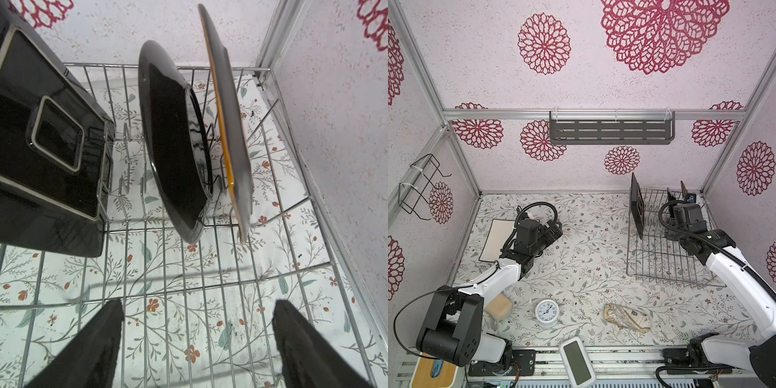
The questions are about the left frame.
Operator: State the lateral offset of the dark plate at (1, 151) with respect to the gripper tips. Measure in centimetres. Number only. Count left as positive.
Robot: 15.2
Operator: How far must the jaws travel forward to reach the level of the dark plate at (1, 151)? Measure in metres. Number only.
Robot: 0.103
